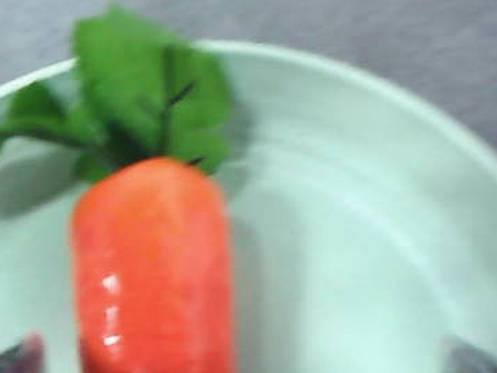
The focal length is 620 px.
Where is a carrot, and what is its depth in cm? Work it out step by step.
Position in the image: (149, 228)
Edge pixels: (81, 368), (233, 357)
Size in the image = √((233 − 81)² + (368 − 357)²) = 152 px
Physical size ≈ 3.3 cm
Distance from the camera = focal length × physical size / size in the image = 620 × 3.3 / 152 = 13.5 cm
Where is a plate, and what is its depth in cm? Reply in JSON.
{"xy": [387, 235], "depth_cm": 18.5}
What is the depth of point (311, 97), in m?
0.200
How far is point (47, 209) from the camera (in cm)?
18.8
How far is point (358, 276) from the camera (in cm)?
18.0
